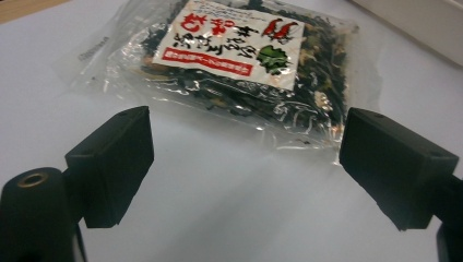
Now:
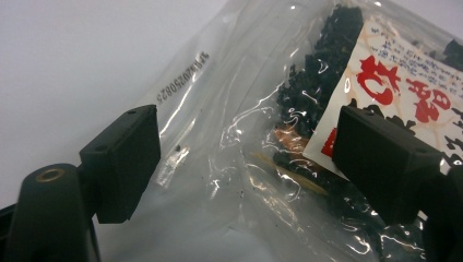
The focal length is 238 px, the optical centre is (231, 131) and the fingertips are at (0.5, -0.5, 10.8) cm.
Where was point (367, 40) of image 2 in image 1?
[190, 7]
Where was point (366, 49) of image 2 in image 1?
[188, 11]
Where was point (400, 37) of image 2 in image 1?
[211, 1]
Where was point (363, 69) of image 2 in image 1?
[185, 20]
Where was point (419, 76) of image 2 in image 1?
[220, 17]
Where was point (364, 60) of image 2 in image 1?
[186, 16]
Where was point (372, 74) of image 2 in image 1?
[190, 21]
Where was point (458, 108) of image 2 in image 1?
[239, 25]
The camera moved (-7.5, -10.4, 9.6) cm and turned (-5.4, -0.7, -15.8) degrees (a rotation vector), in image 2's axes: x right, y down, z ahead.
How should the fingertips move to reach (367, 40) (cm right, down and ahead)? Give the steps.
Match in image 1: (190, 7)
Lens distortion: small
Without the rotation = (190, 7) rotated by (5.4, 0.7, 15.8) degrees = (231, -29)
Shift in x = 231 − 367 = -136 px
Pixels from centre = 231 − 231 = 0 px
Depth = (focal length × move right − pixels from centre × move ahead) ÷ shift = (238 × (-7.5) − 0 × 9.6) ÷ (-136) = (-1785 − 0) ÷ (-136) = -1785 ÷ (-136) = 13.1 cm
Right of the camera = (x − centre x) × depth ÷ focal length = (367 − 231) × 13.1 ÷ 238 = 7.5 cm
Down from the camera = (y − centre y) × depth ÷ focal length = (40 − 131) × 13.1 ÷ 238 = -5.0 cm
From the fingertips = (right, down, depth) − fingertips = (7.5, -5.0, 13.1) − (0.5, -0.5, 10.8) = (7.0, -4.5, 2.3) cm
Would the fingertips close on that exact spot? no
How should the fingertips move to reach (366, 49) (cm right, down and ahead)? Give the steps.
Match in image 1: (188, 11)
Lens distortion: small
Without the rotation = (188, 11) rotated by (5.4, 0.7, 15.8) degrees = (228, -26)
Shift in x = 228 − 366 = -138 px
Pixels from centre = 228 − 231 = -3 px
Depth = (focal length × move right − pixels from centre × move ahead) ÷ shift = (238 × (-7.5) − (-3) × 9.6) ÷ (-138) = (-1785 − (-28.8)) ÷ (-138) = -1756.2 ÷ (-138) = 12.7 cm
Right of the camera = (x − centre x) × depth ÷ focal length = (366 − 231) × 12.7 ÷ 238 = 7.2 cm
Down from the camera = (y − centre y) × depth ÷ focal length = (49 − 131) × 12.7 ÷ 238 = -4.4 cm
From the fingertips = (right, down, depth) − fingertips = (7.2, -4.4, 12.7) − (0.5, -0.5, 10.8) = (6.7, -3.9, 1.9) cm
Would the fingertips close on that exact spot? no
